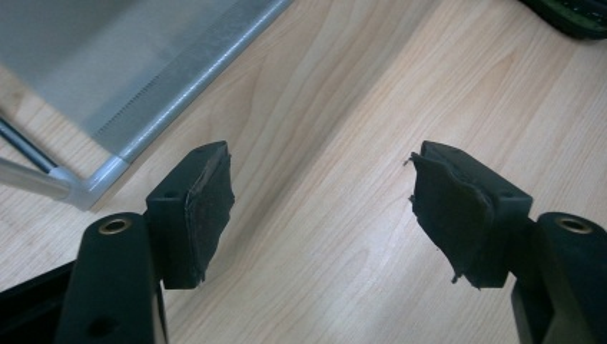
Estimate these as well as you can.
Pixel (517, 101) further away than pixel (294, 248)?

Yes.

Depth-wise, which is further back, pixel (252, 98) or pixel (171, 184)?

pixel (252, 98)

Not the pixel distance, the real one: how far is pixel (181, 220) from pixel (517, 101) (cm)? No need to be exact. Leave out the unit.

25

